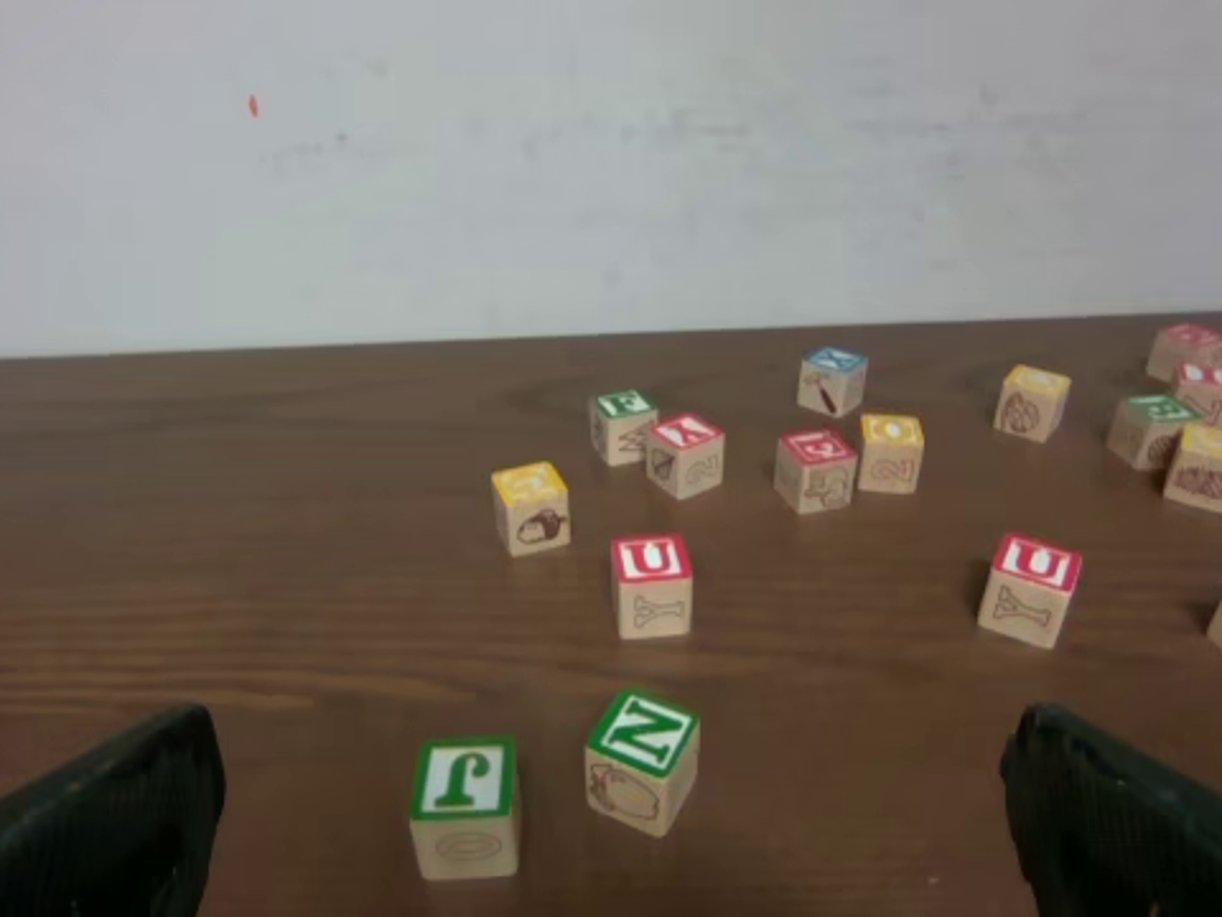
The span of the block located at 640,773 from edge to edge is 3.6cm.
